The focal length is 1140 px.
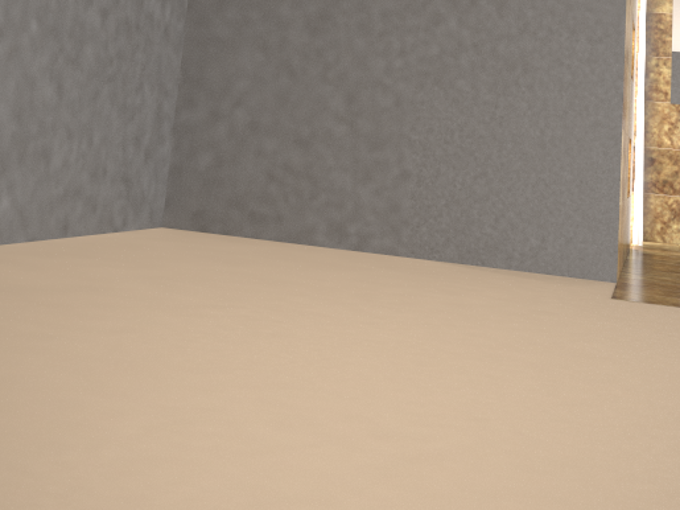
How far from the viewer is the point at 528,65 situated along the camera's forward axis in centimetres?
571

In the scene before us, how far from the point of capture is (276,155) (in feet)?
20.0

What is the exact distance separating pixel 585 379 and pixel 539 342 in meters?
0.53

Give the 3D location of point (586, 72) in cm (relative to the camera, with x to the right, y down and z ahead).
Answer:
(122, -87, 564)

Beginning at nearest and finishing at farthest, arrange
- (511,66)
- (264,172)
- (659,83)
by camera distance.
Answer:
(511,66) → (264,172) → (659,83)

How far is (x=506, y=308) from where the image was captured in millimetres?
4351

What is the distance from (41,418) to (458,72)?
3.96 m

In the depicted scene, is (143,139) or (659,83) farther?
(659,83)

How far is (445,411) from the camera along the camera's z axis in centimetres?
258

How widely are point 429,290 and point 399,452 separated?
97.8 inches

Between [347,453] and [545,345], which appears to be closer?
[347,453]

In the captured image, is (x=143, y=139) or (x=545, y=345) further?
(x=143, y=139)

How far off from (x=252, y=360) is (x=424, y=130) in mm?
3139

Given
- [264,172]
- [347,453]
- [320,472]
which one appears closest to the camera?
[320,472]

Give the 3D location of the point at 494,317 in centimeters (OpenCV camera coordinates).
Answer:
(52, 19, 408)

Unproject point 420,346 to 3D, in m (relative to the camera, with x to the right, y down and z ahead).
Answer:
(0.22, 0.23, 3.35)

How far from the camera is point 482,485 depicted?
206 cm

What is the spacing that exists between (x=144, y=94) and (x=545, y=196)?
2052 millimetres

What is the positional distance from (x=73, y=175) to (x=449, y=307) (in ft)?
6.33

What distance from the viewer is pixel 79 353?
2782 mm

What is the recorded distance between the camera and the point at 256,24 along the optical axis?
6.07m

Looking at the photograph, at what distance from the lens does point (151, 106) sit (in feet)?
19.4

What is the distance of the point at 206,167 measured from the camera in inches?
244
